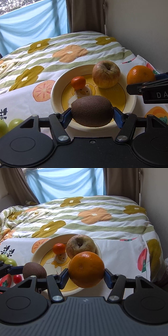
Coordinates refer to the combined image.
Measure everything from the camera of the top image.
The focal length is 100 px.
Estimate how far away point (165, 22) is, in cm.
45.3
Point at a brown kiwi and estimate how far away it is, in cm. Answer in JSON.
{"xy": [92, 111], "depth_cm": 12.3}
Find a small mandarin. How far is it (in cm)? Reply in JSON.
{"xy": [78, 82], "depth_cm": 24.2}
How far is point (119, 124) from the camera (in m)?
0.10
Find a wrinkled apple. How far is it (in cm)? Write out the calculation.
Pixel: (106, 74)
Edge pixels: (91, 74), (120, 74)
Apparent size = 120 - 91 = 29 px
True size ~ 6.7 cm
Depth = focal length * true size / apparent size = 100 * 6.7 / 29 = 23.1 cm
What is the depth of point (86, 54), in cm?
74.5
